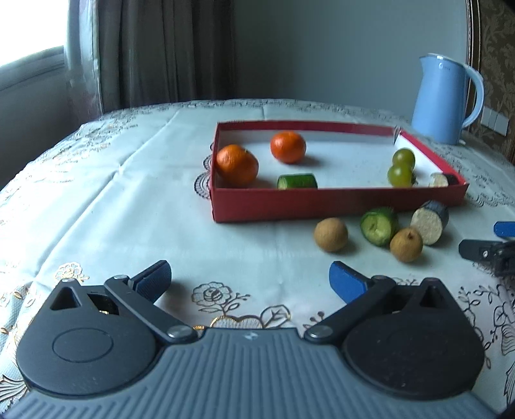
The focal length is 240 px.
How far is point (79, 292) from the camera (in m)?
0.07
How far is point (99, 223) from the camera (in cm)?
19.9
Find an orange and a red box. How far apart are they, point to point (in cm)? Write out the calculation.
Orange: at (237, 165), depth: about 23.0 cm
Red box: at (363, 147), depth: about 35.4 cm
Difference in the image plane: about 20.4 cm
Depth difference = 35.4 - 23.0 = 12.4 cm
Straight-line distance = sqrt(difference in the image plane^2 + depth difference^2) = sqrt(20.4^2 + 12.4^2) = 23.9 cm
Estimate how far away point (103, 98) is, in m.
0.61
